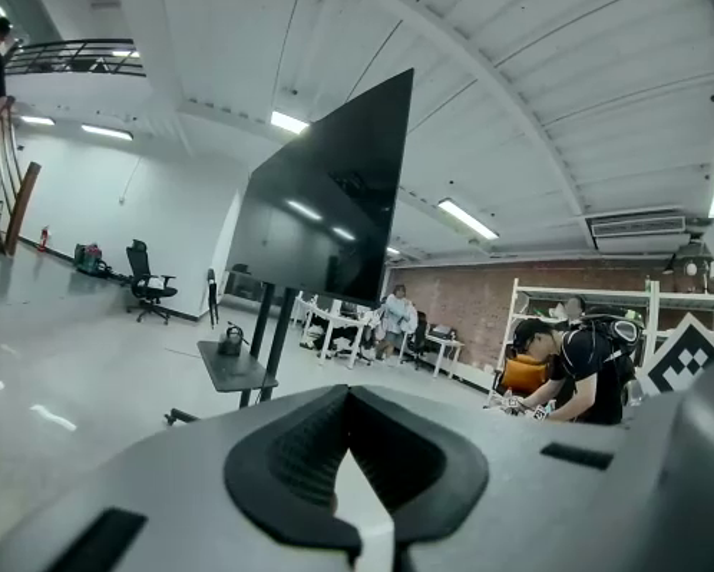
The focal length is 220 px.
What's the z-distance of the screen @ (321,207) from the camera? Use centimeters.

That's 63.2 cm.

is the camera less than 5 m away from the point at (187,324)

Yes

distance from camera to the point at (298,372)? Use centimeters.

The depth is 252.6 cm.

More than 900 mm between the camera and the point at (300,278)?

No

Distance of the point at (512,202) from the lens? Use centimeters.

It's 260.4 cm away.

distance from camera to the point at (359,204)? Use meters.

Roughly 0.525 m from the viewpoint.

